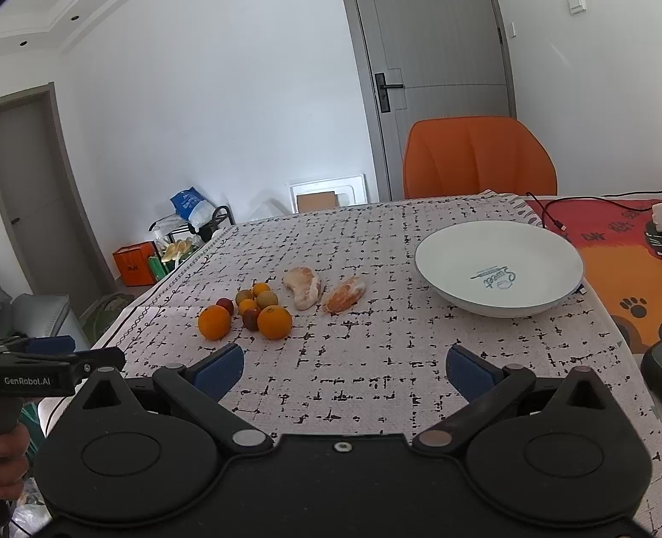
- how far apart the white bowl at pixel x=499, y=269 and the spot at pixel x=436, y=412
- 224 mm
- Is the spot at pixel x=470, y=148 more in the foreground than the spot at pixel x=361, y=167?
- yep
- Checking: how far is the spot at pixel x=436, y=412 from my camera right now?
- 221 mm
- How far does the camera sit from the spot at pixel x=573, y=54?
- 709 mm
